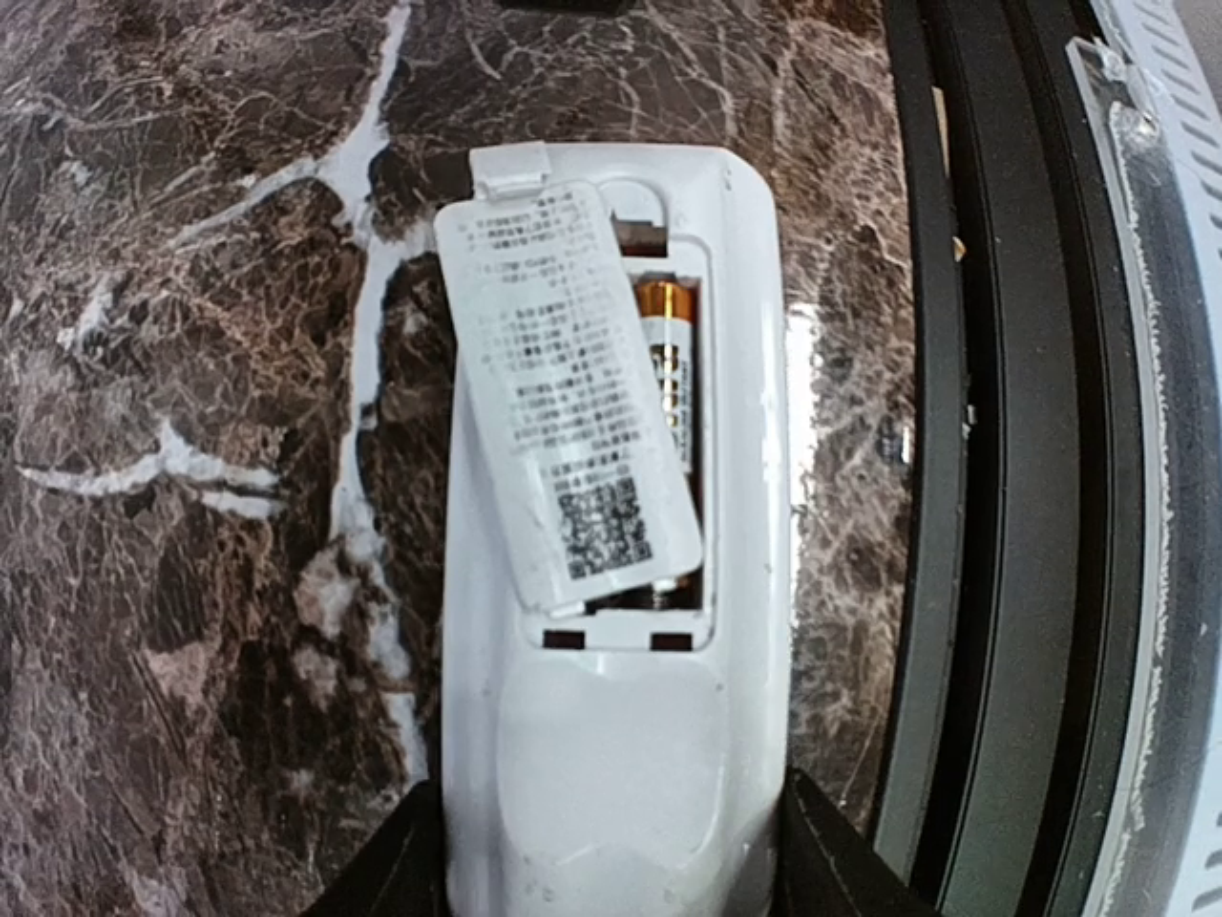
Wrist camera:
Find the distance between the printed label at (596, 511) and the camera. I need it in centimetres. 8
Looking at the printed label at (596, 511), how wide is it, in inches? 1
